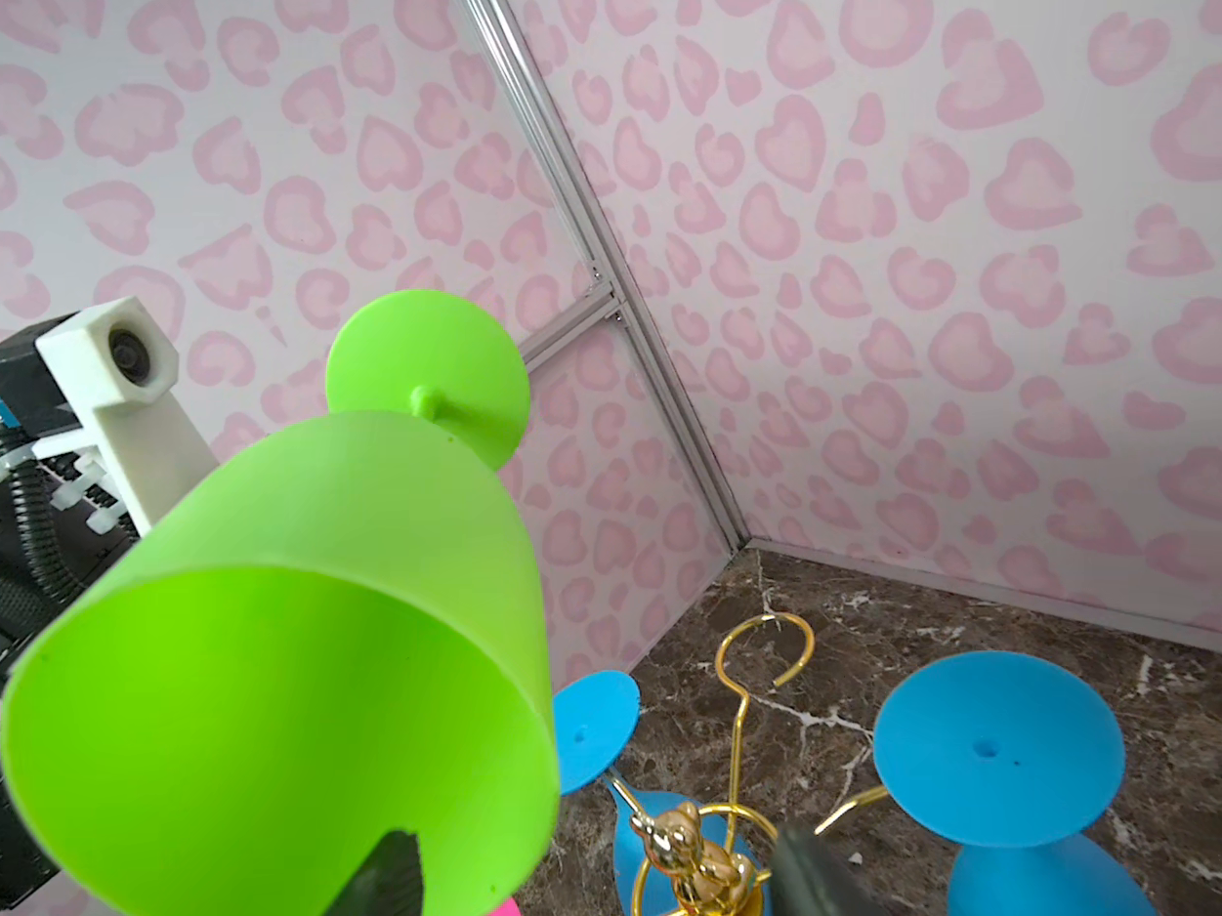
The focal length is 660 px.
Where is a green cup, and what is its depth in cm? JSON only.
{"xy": [189, 740], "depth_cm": 12.4}
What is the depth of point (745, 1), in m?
0.548
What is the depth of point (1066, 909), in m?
0.241
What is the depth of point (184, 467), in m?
0.256
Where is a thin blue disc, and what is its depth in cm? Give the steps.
Position in the image: (997, 736)
Opposite edges: (999, 651), (999, 846)
Apparent size = 846 - 651 = 195 px
Actual size ≈ 7.1 cm
Distance from the camera = focal length · actual size / apparent size = 660 · 7.1 / 195 = 24.0 cm
